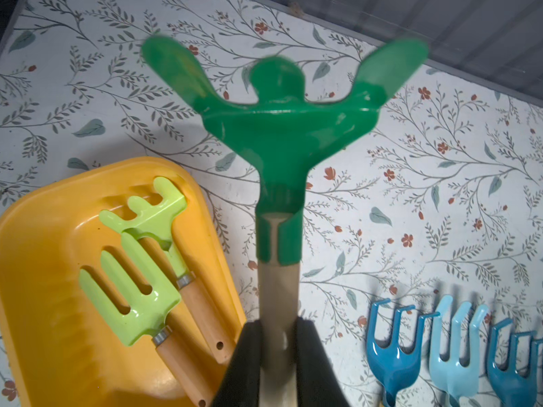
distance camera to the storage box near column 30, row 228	194 mm
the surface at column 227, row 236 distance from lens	263 mm
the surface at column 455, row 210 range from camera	302 mm
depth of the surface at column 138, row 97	265 mm
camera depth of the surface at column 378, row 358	258 mm
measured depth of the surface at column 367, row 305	272 mm
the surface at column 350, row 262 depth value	275 mm
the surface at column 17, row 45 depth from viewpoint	254 mm
